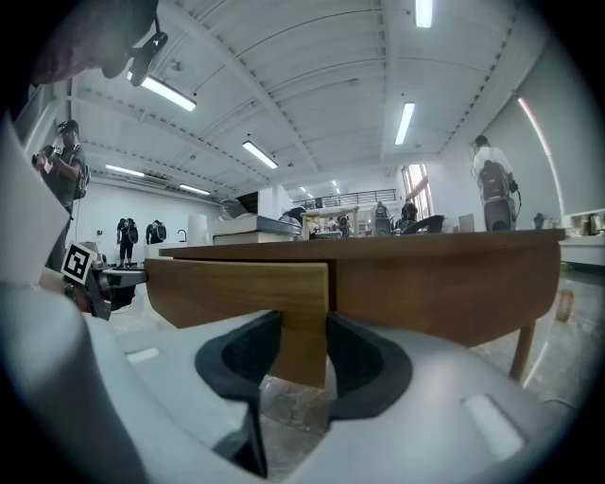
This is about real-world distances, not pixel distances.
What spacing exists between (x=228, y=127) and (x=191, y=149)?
130.5cm

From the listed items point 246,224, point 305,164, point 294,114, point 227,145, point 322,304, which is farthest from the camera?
point 305,164

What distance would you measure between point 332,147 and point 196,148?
10.988 ft

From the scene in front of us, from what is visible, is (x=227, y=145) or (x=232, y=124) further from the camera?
(x=227, y=145)

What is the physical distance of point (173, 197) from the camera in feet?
12.989

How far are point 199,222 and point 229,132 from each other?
333.9cm

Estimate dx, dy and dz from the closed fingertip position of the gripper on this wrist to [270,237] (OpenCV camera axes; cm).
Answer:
(-8.2, -6.3, 28.0)

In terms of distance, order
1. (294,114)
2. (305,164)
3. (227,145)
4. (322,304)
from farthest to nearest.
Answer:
(305,164)
(227,145)
(294,114)
(322,304)

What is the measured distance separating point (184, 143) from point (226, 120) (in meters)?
1.109

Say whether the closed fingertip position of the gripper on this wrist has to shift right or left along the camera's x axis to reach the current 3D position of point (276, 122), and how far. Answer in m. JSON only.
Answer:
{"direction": "left", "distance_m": 0.530}

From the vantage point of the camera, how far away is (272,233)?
0.392m

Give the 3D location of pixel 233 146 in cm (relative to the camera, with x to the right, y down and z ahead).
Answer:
(-169.1, -233.5, 291.2)

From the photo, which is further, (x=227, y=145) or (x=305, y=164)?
(x=305, y=164)

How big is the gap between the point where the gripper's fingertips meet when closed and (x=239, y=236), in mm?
295

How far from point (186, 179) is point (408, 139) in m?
6.515

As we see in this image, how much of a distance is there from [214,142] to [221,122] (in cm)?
70.3

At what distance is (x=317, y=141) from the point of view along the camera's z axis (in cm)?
304.4

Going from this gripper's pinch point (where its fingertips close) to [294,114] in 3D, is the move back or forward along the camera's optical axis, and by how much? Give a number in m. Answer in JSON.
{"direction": "forward", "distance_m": 2.099}

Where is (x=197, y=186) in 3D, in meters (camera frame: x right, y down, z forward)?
(-3.685, -1.903, 4.116)

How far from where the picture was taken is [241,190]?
16.614 feet

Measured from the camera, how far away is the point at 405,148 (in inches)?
118.04

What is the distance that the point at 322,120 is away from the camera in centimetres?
236.3

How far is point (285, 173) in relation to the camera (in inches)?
179.80

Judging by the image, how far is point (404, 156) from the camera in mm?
3232

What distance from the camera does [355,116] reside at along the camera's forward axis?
7.241ft

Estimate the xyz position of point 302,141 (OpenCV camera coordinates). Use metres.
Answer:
(-0.025, -2.402, 3.013)

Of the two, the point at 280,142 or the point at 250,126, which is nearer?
the point at 250,126
